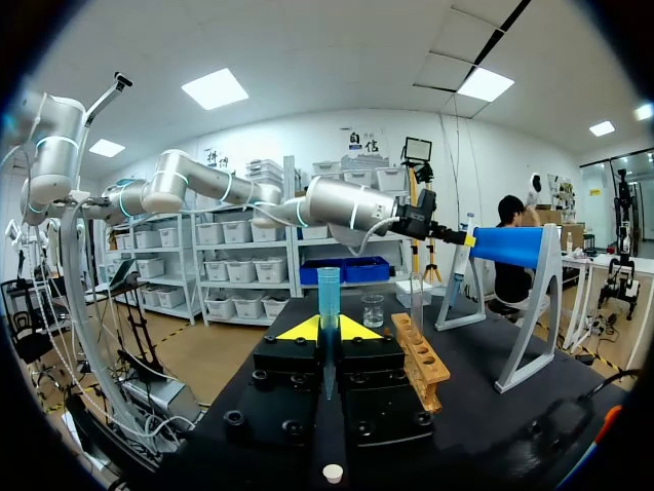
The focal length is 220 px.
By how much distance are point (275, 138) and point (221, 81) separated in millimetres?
1126

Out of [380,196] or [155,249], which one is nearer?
[380,196]

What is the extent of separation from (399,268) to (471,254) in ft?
7.13

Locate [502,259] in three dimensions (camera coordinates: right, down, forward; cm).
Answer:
(32.5, 2.9, 30.4)

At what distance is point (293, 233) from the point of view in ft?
6.77

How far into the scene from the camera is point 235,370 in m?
1.40

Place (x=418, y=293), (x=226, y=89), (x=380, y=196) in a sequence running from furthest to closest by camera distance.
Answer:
(x=226, y=89)
(x=380, y=196)
(x=418, y=293)

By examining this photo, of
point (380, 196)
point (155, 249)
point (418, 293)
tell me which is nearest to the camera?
point (418, 293)

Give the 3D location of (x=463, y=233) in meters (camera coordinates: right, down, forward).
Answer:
(0.289, -0.023, 0.393)

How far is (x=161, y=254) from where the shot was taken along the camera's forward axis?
9.024ft

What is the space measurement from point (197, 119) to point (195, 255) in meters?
1.81

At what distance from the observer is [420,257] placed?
2425 mm

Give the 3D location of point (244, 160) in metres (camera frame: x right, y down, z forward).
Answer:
(-1.101, -1.122, 2.589)

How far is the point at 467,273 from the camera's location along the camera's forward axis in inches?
96.00

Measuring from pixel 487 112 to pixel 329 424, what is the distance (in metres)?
3.62

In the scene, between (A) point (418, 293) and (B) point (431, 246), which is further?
(B) point (431, 246)

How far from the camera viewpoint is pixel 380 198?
16.92 inches

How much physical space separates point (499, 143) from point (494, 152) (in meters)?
0.26

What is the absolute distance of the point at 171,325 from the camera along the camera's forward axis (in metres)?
2.09

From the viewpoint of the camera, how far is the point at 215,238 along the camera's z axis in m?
2.16

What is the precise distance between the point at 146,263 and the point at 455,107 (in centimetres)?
477.6

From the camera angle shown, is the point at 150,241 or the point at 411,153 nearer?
the point at 411,153

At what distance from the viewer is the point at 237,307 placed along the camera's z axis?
219.1 centimetres
